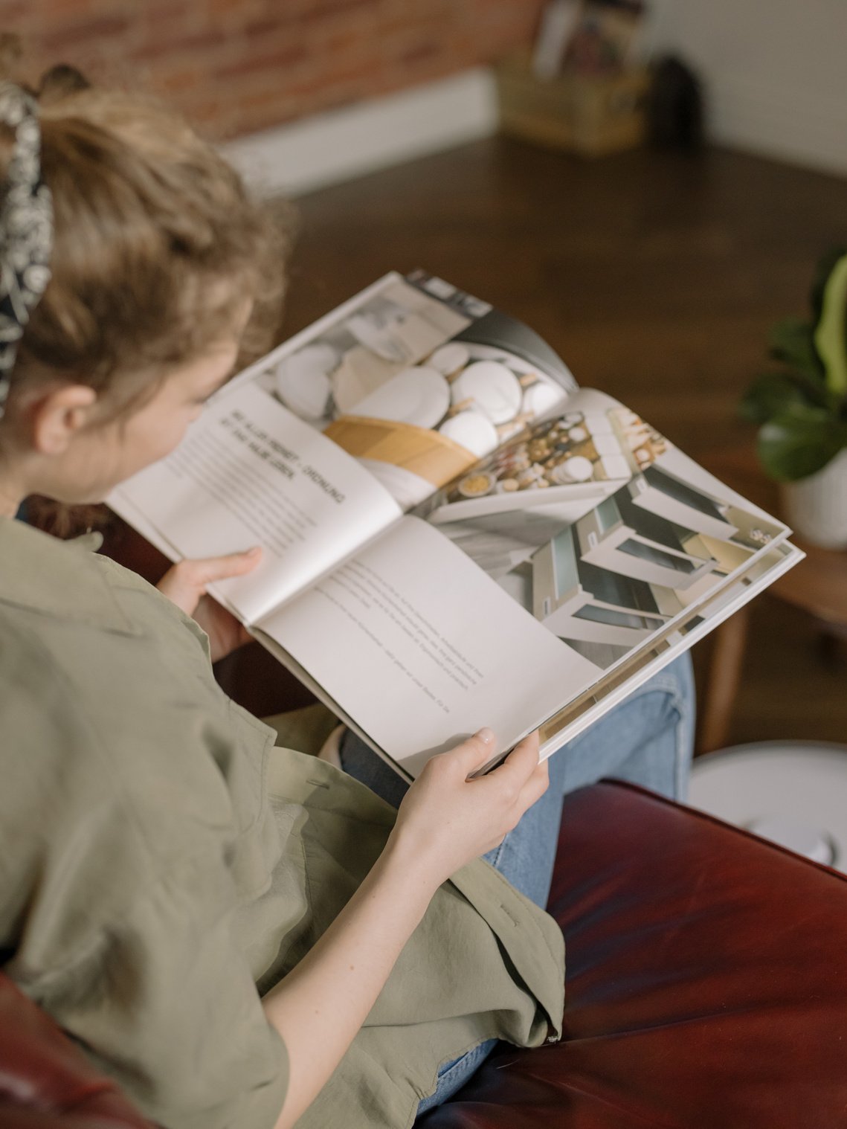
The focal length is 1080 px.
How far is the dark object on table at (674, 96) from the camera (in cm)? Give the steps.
Edge pixels: (674, 53), (674, 151)
Physical span ≈ 27.5 cm
Apparent span = 151 - 53 = 98 px
Distance = focal length · physical span / apparent span = 1080 · 27.5 / 98 = 303.1 cm
